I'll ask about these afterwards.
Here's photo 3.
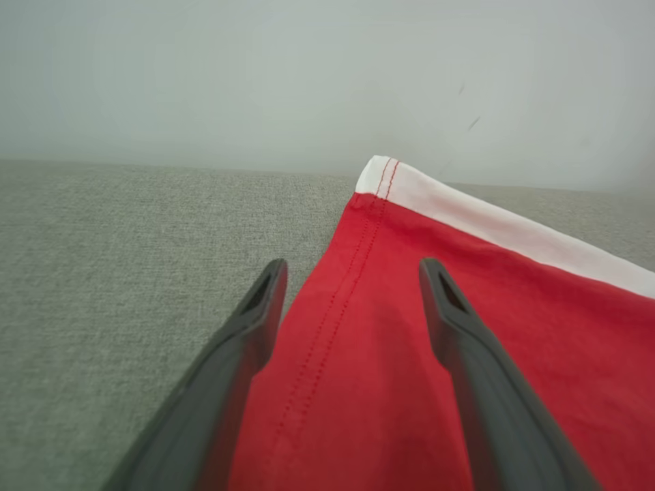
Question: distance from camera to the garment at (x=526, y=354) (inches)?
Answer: 4.7 inches

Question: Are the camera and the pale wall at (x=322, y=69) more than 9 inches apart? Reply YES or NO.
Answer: YES

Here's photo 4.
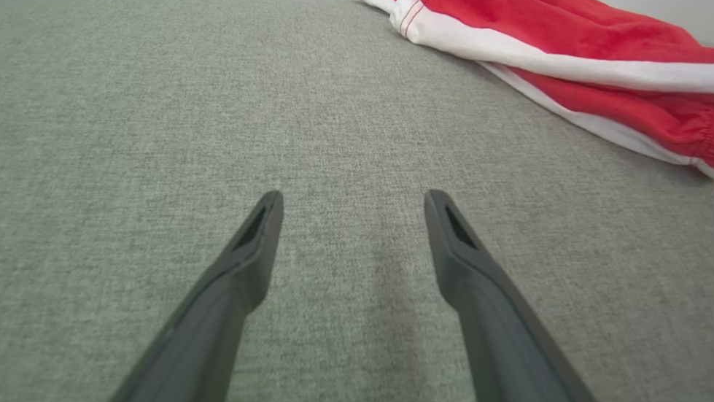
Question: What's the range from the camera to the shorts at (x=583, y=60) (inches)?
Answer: 7.3 inches

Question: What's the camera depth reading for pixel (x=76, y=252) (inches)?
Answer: 4.3 inches

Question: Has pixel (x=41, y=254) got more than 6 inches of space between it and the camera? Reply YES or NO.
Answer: NO

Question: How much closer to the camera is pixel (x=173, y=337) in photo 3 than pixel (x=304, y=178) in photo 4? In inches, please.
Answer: 1.4 inches

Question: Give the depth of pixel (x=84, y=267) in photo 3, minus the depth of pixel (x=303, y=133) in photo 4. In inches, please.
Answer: -1.2 inches

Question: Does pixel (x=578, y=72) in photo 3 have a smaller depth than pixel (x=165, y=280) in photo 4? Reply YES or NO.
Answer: NO

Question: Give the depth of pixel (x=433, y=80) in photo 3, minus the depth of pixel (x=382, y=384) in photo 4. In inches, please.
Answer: 9.5 inches

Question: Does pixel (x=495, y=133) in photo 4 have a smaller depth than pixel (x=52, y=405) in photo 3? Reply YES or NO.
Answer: NO

